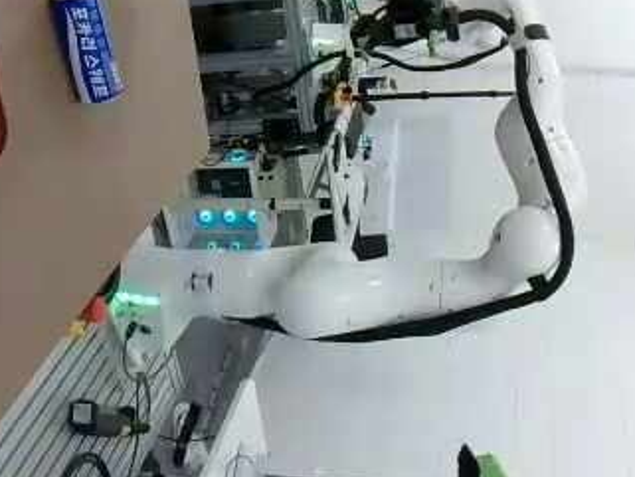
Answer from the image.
**Find the depth of point (303, 280).
[A] 19.9ft
[B] 11.2ft
[C] 3.5ft
[D] 6.2ft**
[C] 3.5ft

**Find the distance between point (590, 361) and the camera.
[A] 13.0ft
[B] 7.2ft**
[A] 13.0ft

**Estimate depth: point (521, 396).
[A] 12.6ft
[B] 8.5ft
[C] 18.4ft**
[A] 12.6ft

**I'd like the distance from the camera to point (307, 187).
[A] 5.6ft
[B] 11.7ft**
[B] 11.7ft

**Which of these is closer to the viewer: point (576, 137) or point (34, 117)?
[A] point (34, 117)
[B] point (576, 137)**
[A] point (34, 117)

